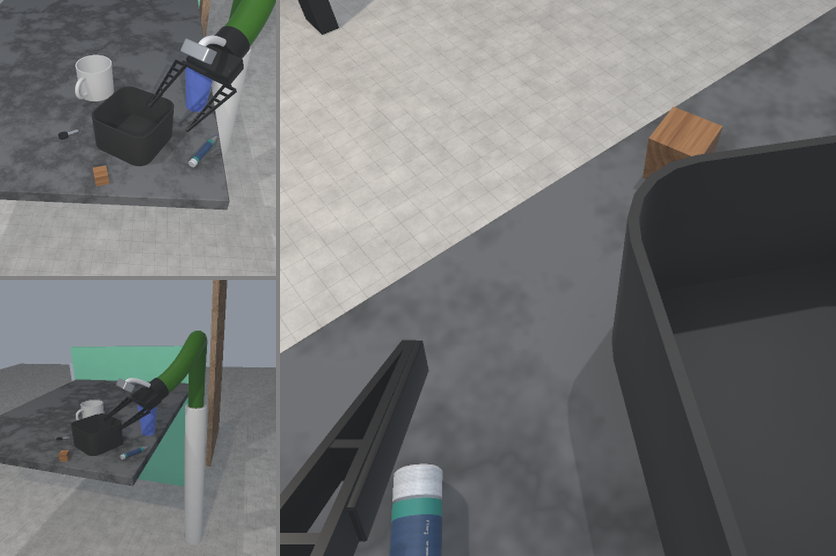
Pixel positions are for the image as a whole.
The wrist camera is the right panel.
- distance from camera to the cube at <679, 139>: 24 centimeters
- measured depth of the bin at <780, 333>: 21 centimeters
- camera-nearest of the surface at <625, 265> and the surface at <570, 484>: the surface at <625, 265>
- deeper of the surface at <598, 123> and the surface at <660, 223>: the surface at <598, 123>
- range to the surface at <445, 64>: 144 centimeters
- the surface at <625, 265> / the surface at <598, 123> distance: 120 centimeters
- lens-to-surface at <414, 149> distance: 127 centimeters
